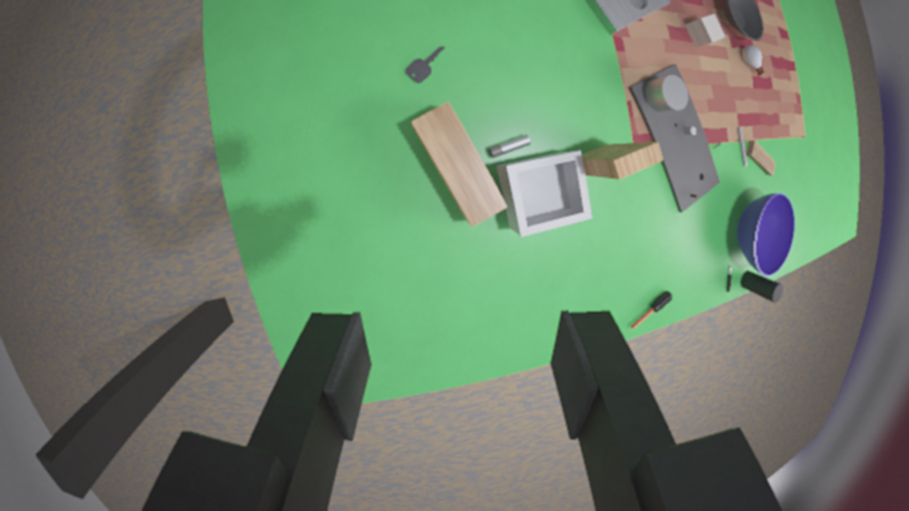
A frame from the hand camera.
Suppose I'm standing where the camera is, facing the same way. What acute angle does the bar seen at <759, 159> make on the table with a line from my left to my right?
About 20°
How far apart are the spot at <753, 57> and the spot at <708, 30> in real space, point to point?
About 13.6 cm
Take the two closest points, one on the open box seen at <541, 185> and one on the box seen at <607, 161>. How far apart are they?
About 0.7 cm
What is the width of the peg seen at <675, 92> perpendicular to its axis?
About 4.8 cm
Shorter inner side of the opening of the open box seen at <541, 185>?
About 6.3 cm
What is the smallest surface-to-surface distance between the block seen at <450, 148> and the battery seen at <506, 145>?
About 1.9 cm
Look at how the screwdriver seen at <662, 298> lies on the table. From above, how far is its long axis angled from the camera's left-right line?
About 36°
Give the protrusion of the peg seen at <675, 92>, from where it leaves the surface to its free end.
About 3.9 cm
